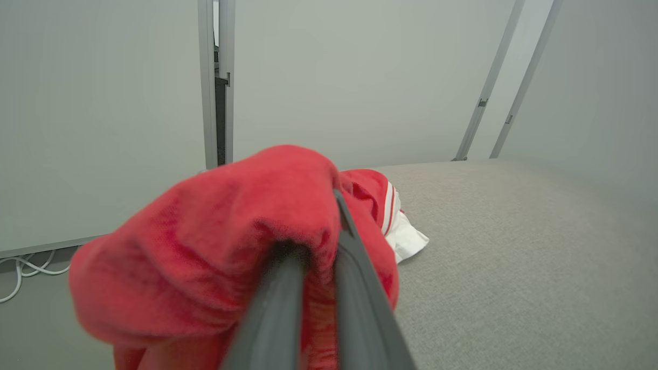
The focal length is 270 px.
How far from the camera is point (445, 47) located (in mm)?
924

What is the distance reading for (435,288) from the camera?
28.8 cm

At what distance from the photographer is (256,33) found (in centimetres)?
62.2

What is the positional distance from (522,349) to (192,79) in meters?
0.74

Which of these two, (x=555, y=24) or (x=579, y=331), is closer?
(x=579, y=331)

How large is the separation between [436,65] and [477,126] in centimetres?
42.9

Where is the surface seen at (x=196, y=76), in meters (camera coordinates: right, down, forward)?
(-0.312, -0.256, 0.605)

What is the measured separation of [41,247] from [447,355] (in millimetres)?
895

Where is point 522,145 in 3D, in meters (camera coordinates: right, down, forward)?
(0.758, -0.156, 1.029)

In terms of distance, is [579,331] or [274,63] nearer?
[579,331]

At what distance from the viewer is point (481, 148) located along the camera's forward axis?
1216 millimetres

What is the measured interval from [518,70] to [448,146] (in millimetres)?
390

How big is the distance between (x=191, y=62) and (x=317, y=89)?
33.7 cm

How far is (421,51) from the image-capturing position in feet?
2.90

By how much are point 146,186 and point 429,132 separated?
3.358 feet

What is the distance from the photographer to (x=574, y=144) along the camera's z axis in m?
0.86

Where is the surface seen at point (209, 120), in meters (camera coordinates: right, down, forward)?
(-0.308, -0.166, 0.670)

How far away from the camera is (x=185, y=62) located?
0.58 meters

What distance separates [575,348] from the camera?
0.25 m

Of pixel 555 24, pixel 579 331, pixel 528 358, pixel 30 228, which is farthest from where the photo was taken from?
pixel 555 24

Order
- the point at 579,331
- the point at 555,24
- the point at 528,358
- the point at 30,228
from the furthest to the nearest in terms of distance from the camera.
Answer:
the point at 555,24, the point at 30,228, the point at 579,331, the point at 528,358

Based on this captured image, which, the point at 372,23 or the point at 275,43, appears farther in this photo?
the point at 372,23

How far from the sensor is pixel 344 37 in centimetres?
73.2
